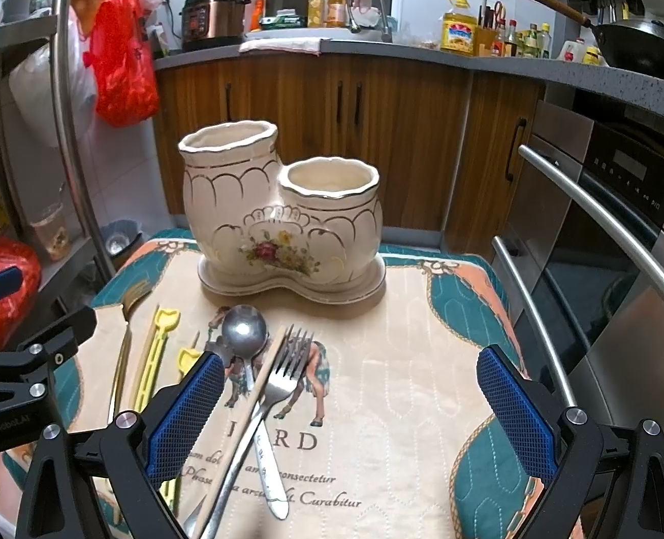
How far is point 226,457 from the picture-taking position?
0.174 m

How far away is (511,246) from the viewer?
59.5 centimetres

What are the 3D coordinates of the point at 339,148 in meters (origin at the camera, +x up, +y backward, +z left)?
(0.427, -1.052, -0.022)

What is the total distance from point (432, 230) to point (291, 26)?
4.057ft

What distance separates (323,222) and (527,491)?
9.72 inches

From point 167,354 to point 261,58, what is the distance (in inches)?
39.77

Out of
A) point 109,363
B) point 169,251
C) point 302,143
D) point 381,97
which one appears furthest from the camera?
point 302,143

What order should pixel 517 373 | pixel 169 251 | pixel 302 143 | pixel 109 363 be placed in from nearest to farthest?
pixel 517 373, pixel 109 363, pixel 169 251, pixel 302 143

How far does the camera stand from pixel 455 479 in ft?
0.517

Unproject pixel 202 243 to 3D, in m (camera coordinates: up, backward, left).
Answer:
(0.022, -0.253, 0.111)

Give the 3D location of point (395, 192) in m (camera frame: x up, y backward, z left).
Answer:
(0.289, -1.134, -0.236)

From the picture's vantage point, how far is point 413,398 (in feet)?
0.701

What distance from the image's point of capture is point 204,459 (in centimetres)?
17.2

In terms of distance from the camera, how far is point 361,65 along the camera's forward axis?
33.82 inches

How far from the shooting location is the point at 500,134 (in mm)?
649

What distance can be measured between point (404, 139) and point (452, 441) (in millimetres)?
1012

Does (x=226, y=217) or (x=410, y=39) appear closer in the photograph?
(x=226, y=217)

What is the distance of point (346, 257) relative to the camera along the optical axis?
246 millimetres

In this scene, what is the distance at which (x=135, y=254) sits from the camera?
0.354 metres

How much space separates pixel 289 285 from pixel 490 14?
1480mm

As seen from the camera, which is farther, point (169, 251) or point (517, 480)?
point (169, 251)

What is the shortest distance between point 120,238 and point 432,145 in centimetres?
111.4

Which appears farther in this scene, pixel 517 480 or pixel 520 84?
pixel 520 84
